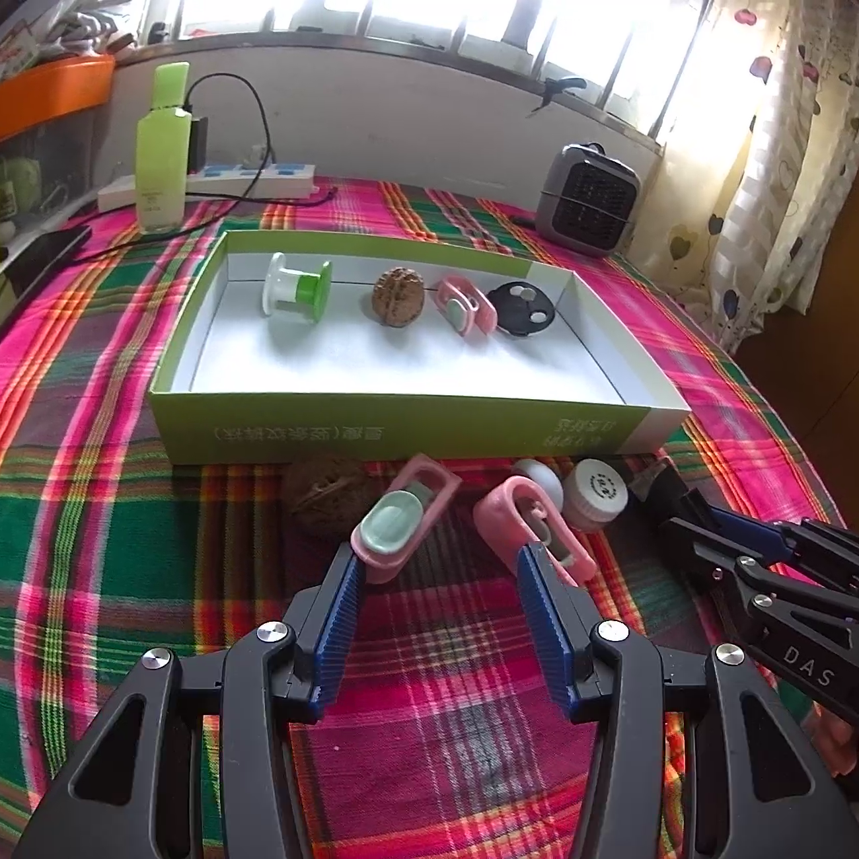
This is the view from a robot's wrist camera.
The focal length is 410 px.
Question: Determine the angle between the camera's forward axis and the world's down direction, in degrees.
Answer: Approx. 45°.

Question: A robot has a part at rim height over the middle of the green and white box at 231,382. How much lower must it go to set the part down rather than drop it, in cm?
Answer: Approx. 4 centimetres.

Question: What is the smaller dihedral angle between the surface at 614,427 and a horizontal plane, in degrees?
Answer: Approx. 89°.

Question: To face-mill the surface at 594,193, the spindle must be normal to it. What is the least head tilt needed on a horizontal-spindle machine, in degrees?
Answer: Approx. 7°.

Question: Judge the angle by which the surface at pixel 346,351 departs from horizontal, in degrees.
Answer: Approx. 2°.

